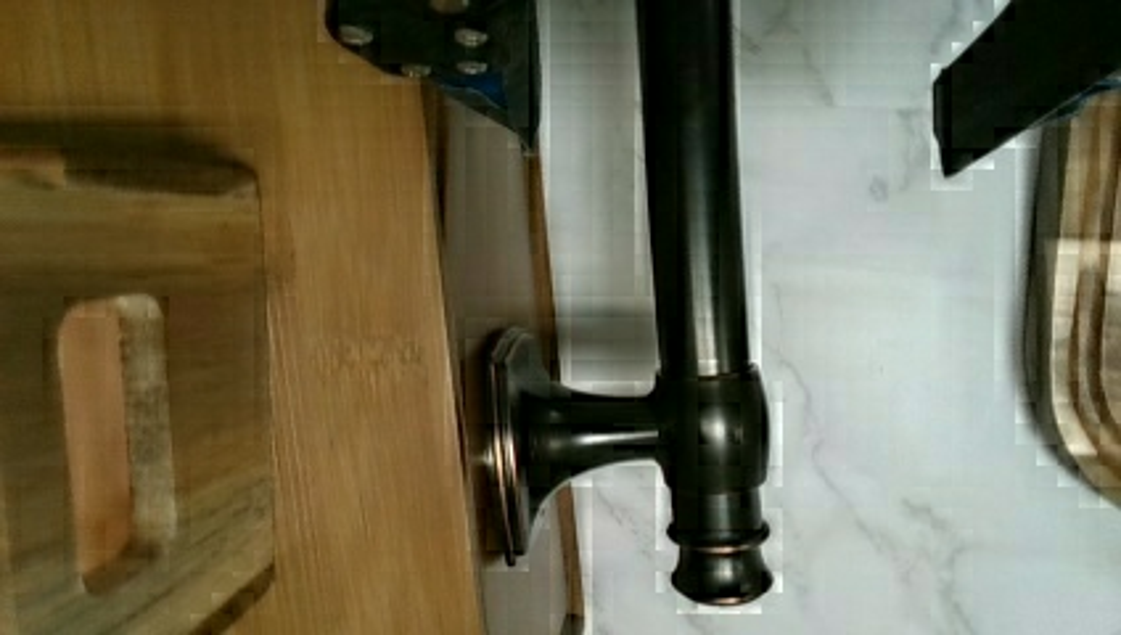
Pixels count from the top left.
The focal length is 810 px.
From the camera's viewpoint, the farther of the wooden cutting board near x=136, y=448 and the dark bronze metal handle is the dark bronze metal handle.
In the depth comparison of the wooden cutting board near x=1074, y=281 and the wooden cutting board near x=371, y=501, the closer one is the wooden cutting board near x=371, y=501.
